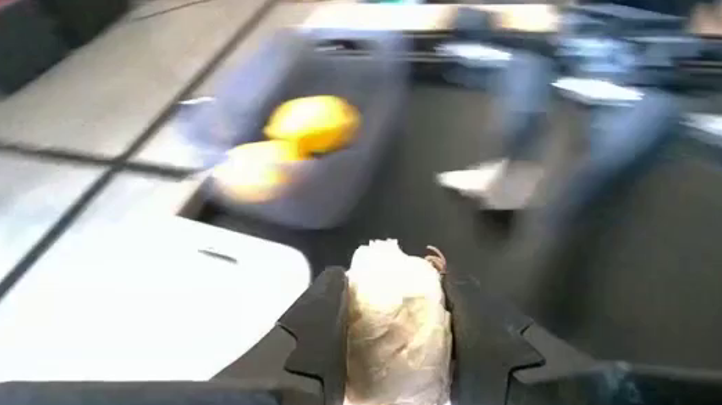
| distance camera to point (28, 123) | 2.3 metres. |
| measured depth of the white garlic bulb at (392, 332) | 0.1 metres. |
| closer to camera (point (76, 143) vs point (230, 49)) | Point (76, 143). |
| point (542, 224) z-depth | 0.3 metres. |
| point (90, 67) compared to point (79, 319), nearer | Point (79, 319). |
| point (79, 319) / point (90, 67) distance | 3.0 metres. |
